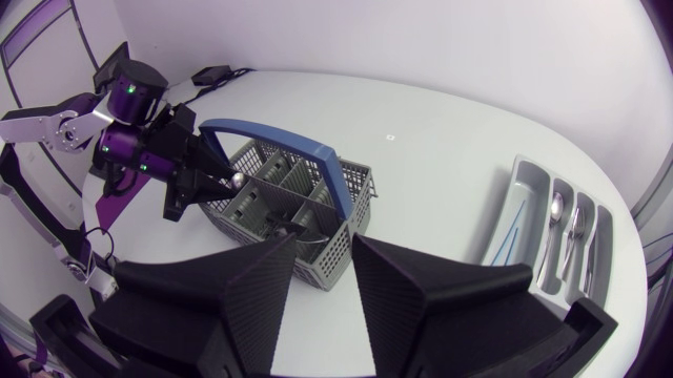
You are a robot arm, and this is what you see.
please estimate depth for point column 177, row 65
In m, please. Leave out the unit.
1.367

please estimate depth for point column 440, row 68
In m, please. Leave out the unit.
0.583

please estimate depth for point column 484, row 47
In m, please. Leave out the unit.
0.457

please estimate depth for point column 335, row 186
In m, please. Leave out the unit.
0.216

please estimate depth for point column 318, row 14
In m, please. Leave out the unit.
0.650

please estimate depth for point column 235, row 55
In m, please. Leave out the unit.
0.997

